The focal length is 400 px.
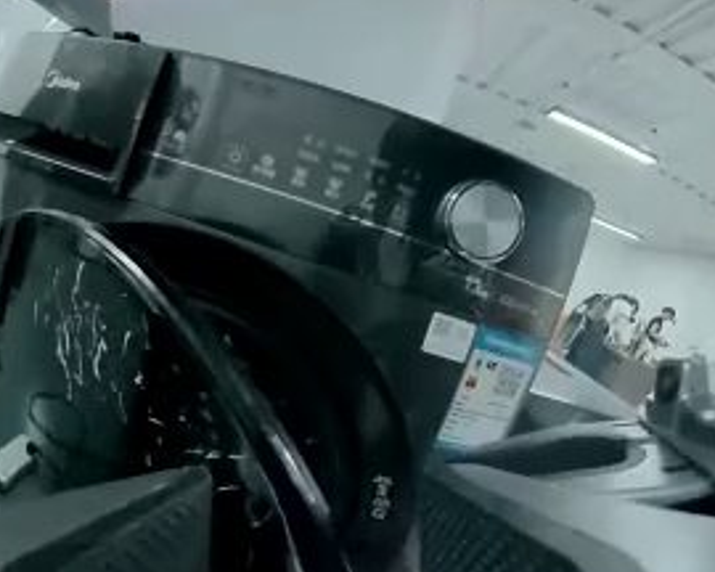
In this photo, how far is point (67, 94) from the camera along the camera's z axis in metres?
0.29

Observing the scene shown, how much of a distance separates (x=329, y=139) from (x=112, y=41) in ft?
0.73

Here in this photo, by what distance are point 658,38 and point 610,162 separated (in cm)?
231.3

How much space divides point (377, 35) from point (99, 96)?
166.2 centimetres

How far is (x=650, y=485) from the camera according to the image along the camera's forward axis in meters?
0.12

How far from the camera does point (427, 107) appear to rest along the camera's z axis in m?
1.96

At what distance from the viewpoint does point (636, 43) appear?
2261mm

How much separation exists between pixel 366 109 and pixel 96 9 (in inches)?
30.23

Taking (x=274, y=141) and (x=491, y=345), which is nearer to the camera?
(x=274, y=141)

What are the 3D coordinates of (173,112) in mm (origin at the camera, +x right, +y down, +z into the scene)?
(-149, -142, 289)

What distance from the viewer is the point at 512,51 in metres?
3.03

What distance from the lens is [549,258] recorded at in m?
0.33

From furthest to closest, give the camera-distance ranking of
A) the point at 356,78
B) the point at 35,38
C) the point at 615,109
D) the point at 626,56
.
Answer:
the point at 615,109, the point at 626,56, the point at 356,78, the point at 35,38

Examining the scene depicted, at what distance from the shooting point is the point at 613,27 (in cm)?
221.8

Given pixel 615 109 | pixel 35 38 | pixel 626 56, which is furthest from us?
pixel 615 109

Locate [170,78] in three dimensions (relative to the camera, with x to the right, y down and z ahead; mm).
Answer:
(-152, -173, 285)

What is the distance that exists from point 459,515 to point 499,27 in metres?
3.54

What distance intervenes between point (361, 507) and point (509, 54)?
3742 millimetres

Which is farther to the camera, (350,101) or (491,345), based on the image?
(491,345)

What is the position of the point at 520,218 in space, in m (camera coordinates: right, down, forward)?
(0.128, -0.052, 0.303)

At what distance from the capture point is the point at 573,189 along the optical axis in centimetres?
31.8

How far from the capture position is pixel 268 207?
0.30 metres
